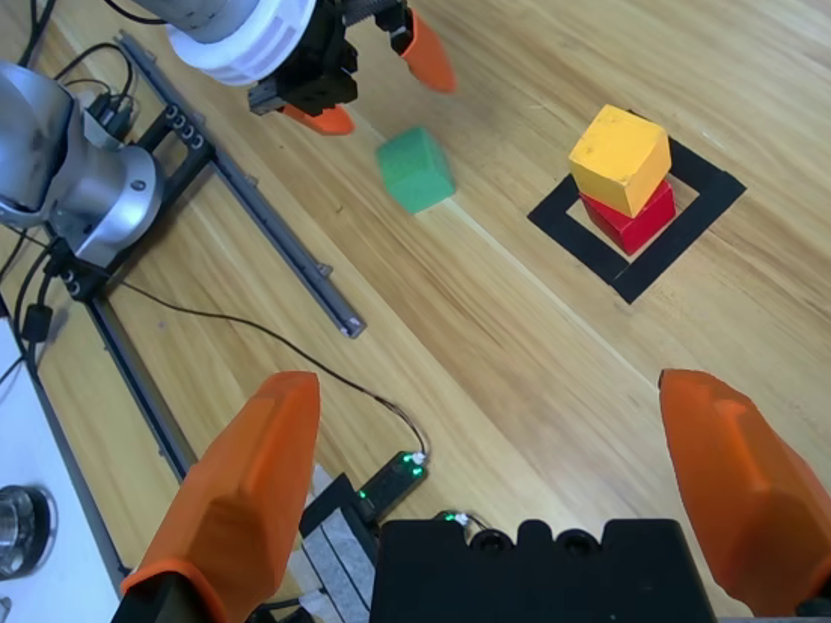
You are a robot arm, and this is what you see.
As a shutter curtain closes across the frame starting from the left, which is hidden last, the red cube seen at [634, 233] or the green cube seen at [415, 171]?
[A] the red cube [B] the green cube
[A] the red cube
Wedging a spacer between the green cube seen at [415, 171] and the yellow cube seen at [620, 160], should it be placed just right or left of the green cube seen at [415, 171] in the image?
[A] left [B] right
[B] right
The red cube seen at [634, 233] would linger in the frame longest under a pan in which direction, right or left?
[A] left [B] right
[B] right
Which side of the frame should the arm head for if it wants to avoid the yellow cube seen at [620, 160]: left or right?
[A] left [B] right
[A] left
